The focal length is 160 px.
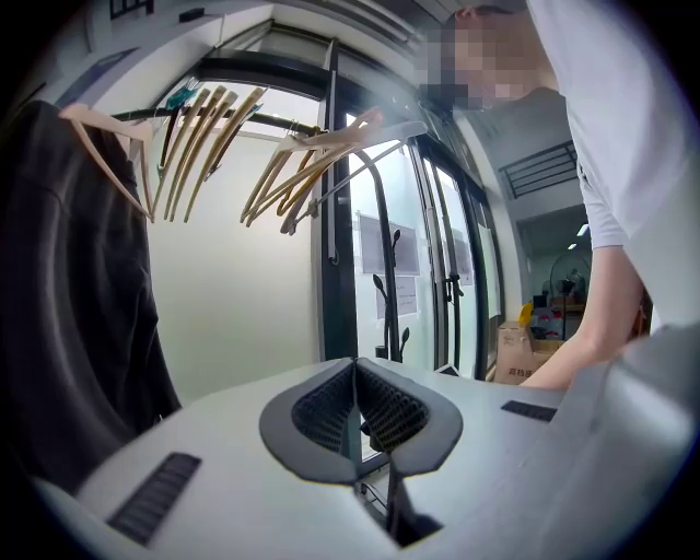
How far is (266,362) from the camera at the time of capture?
1.731ft

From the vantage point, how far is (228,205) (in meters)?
0.516

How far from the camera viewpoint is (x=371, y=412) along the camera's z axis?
8.5cm

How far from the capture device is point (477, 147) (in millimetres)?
2019

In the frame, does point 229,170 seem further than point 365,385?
Yes

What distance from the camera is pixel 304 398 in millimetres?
62

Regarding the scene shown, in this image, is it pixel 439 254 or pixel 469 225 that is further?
pixel 469 225

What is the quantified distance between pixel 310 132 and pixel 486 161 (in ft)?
10.748

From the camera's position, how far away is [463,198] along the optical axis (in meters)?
1.495

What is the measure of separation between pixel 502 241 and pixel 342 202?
253.1 centimetres

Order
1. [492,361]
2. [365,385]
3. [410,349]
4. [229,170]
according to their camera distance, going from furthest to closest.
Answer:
[492,361] → [410,349] → [229,170] → [365,385]

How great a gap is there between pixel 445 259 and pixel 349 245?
0.781 m

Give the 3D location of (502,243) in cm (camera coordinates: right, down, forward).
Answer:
(219.0, -52.9, 188.8)

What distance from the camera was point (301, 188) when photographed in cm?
36.0

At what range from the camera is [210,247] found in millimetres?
477

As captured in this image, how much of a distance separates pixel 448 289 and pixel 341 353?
2.908ft

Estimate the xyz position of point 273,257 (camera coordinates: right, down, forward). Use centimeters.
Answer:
(-29.6, -8.4, 59.0)
